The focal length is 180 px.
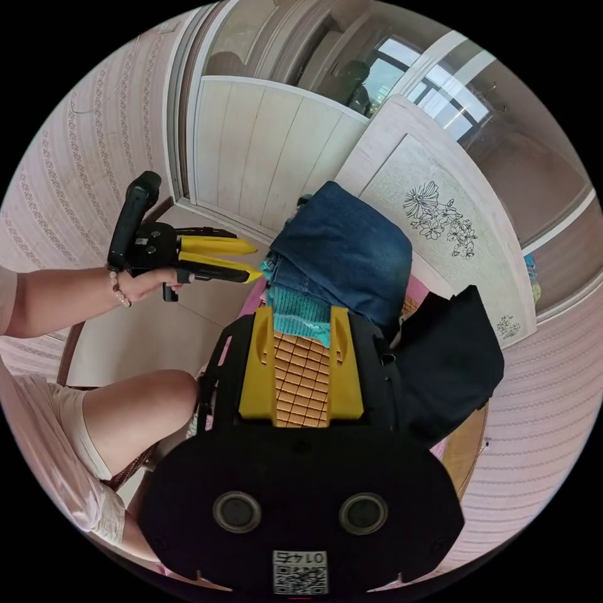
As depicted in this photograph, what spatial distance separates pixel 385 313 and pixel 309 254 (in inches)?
7.44

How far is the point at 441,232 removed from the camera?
1.788ft

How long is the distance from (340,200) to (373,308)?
0.272 metres

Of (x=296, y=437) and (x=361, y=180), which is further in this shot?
(x=361, y=180)

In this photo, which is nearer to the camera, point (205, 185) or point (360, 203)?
point (360, 203)

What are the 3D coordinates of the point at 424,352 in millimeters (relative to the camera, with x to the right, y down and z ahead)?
(224, 81, 272)

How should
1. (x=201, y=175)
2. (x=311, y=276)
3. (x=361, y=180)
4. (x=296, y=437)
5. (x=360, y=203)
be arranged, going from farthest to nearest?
(x=201, y=175)
(x=361, y=180)
(x=360, y=203)
(x=311, y=276)
(x=296, y=437)

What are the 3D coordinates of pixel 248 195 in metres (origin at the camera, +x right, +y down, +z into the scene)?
(-0.292, -0.607, 0.808)

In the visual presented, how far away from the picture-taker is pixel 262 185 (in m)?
0.739

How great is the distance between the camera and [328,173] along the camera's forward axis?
23.71 inches

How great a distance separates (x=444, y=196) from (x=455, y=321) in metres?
0.541

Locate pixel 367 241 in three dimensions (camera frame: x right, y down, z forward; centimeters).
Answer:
(14.4, -15.0, 36.4)

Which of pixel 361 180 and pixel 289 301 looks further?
pixel 361 180

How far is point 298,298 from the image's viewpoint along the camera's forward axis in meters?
0.333

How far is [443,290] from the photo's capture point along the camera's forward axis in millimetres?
749

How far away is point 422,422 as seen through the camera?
0.303 m

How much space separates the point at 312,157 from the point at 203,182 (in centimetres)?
67.4

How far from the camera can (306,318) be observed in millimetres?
334

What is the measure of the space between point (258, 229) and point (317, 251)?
83.2 centimetres

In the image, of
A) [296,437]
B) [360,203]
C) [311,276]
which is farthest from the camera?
[360,203]

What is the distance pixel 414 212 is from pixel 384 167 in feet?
0.679

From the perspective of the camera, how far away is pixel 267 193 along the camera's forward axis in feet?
2.551

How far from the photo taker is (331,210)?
366 millimetres
